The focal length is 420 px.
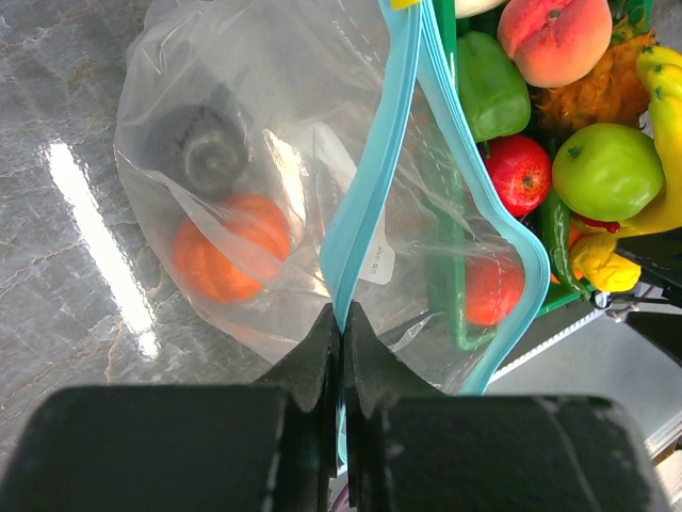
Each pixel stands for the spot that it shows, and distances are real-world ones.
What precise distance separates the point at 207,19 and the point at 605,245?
0.400 meters

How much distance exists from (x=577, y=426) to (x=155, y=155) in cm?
31.2

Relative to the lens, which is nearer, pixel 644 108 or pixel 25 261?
pixel 25 261

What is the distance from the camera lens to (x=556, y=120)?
1.268 ft

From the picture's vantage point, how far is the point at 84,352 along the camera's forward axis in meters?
0.309

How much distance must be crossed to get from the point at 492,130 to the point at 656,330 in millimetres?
205

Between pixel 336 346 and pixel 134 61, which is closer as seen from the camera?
pixel 336 346

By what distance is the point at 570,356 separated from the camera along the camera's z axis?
2.006ft

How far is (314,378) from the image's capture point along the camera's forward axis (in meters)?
0.084

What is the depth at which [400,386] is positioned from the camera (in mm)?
80

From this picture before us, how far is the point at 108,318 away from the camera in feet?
1.016

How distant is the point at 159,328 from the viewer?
12.96 inches

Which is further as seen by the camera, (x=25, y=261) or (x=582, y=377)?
(x=582, y=377)

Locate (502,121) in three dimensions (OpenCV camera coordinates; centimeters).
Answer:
(12.5, -11.0, 33.4)

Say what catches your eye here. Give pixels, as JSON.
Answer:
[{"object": "zipper", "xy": [372, 191]}]

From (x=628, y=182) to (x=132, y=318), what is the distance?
0.395 meters

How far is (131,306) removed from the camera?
0.315 m

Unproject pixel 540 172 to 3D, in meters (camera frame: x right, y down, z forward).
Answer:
(0.170, -0.075, 0.364)
